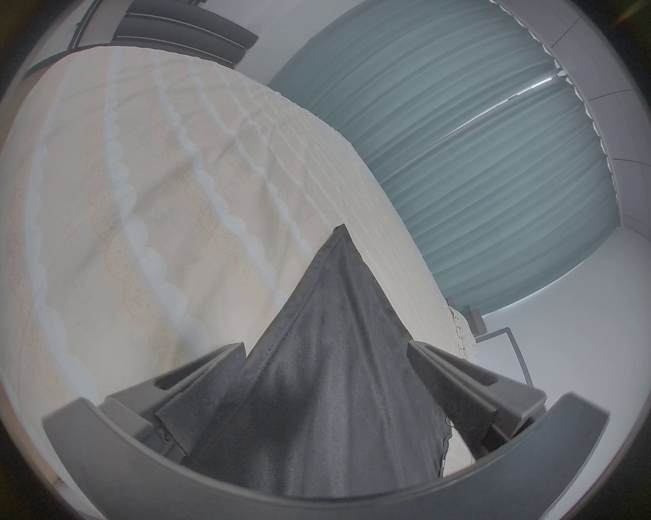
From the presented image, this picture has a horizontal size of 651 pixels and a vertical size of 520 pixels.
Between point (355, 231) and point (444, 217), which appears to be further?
point (444, 217)

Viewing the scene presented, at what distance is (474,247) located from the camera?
120.4 centimetres

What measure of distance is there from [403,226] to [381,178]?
1.806 feet

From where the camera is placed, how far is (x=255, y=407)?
0.089 meters

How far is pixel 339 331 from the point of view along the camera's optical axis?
0.606 feet

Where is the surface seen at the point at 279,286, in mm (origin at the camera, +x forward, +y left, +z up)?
(159, 41, -24)

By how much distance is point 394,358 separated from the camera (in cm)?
24.6

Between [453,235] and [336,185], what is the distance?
1.336 meters

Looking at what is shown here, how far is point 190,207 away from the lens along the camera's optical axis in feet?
0.397

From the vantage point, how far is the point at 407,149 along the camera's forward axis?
3.818 ft

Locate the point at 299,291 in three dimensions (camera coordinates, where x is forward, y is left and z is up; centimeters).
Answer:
(17.0, 2.4, -3.0)

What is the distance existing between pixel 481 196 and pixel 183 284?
170.2 cm

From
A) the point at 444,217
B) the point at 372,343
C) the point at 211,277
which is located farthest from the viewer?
the point at 444,217

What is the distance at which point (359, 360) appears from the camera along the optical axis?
0.186 meters

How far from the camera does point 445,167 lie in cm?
109.6

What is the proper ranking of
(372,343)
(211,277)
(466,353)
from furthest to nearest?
(466,353)
(372,343)
(211,277)

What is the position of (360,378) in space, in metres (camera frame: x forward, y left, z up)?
(0.174, -0.041, -0.134)

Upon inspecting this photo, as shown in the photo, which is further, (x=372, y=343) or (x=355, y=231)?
(x=355, y=231)

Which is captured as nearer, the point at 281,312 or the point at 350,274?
the point at 281,312

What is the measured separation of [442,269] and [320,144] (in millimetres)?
1470

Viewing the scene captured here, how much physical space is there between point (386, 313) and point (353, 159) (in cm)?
81.7

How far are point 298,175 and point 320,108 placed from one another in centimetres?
160.6

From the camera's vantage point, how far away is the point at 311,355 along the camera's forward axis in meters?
0.143
